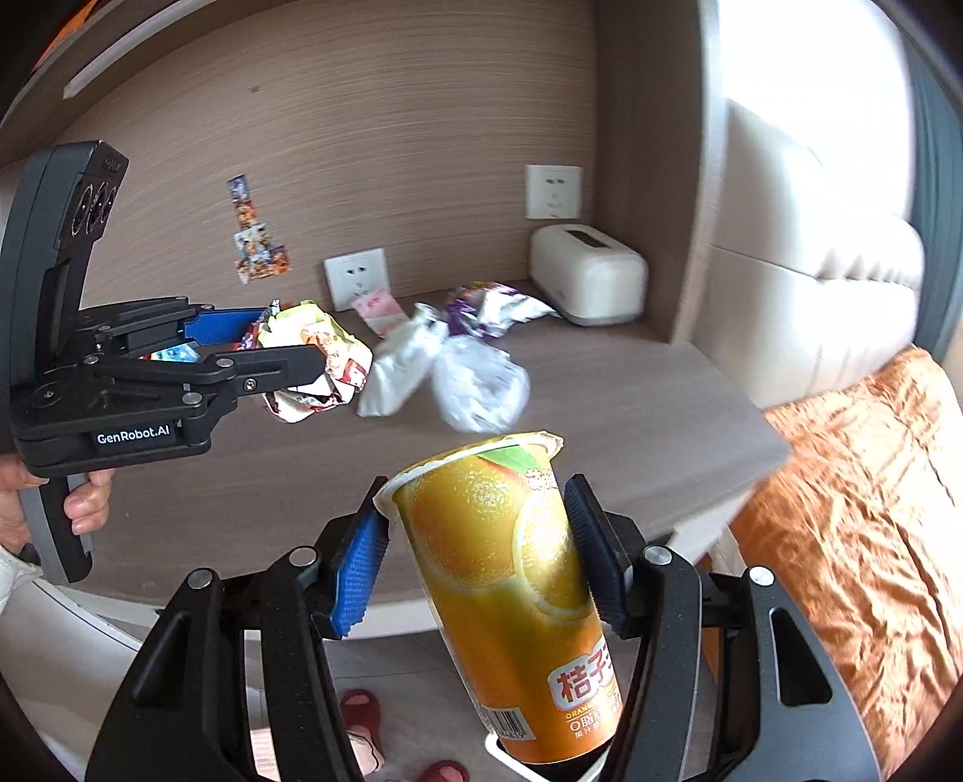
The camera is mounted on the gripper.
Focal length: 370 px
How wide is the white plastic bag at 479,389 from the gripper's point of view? Roughly 8.5 centimetres
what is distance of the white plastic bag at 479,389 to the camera Roughly 31.3 centimetres
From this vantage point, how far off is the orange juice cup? Roughly 8.4 centimetres
